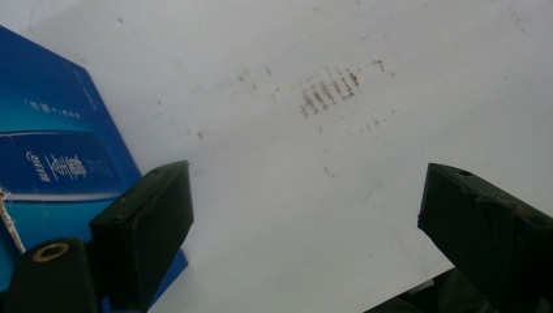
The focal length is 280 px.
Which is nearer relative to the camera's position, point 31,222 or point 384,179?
point 31,222

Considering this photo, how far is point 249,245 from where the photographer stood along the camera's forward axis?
0.313 meters

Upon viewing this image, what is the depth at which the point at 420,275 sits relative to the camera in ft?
1.033

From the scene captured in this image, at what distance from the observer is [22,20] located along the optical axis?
1.020ft

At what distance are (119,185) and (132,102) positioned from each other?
0.337 feet

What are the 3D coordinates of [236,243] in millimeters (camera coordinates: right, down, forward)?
(-44, 95, 313)

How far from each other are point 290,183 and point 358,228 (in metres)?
0.091

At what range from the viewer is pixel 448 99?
12.39 inches

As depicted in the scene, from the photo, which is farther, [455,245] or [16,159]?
[16,159]

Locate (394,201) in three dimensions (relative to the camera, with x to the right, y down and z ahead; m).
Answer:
(0.131, 0.050, 0.315)

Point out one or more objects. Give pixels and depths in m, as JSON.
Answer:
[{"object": "box", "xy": [44, 162], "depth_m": 0.188}]

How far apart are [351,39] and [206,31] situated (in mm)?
161

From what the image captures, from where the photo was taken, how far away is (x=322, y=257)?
31.4cm

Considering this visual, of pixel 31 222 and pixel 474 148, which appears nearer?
pixel 31 222

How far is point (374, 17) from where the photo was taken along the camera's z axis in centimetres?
31.4

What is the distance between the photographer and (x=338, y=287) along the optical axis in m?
0.314

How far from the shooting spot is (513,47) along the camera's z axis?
0.315 metres

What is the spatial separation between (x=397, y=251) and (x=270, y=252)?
0.141 m
